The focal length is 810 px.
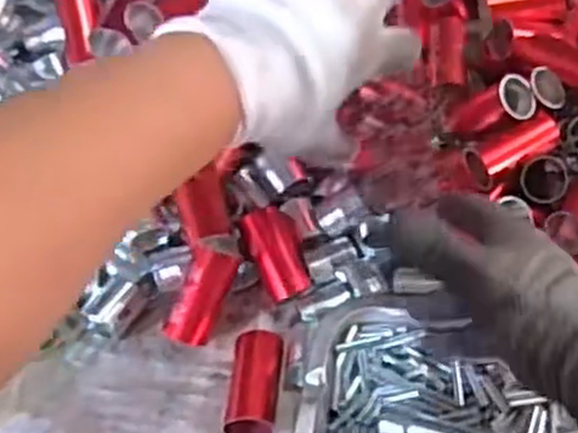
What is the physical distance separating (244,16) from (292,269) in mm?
185

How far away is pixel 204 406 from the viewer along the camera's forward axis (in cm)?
52.2

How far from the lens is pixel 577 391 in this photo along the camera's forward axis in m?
0.338

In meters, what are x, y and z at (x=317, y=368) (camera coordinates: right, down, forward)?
(0.019, 0.090, 0.490)

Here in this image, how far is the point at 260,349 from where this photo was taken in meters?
0.520

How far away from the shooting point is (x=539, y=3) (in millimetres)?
589

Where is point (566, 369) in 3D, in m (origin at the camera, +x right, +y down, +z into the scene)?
(0.121, 0.068, 0.337)

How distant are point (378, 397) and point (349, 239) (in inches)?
4.61

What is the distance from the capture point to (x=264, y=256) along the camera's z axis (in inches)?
21.72

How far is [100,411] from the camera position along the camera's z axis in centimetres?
53.8

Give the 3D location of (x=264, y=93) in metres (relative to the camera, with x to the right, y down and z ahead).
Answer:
(-0.010, -0.061, 0.420)

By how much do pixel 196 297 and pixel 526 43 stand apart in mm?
285

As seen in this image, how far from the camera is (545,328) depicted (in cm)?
33.7

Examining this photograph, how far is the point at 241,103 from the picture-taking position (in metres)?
0.408

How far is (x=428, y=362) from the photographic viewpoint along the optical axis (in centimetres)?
48.8
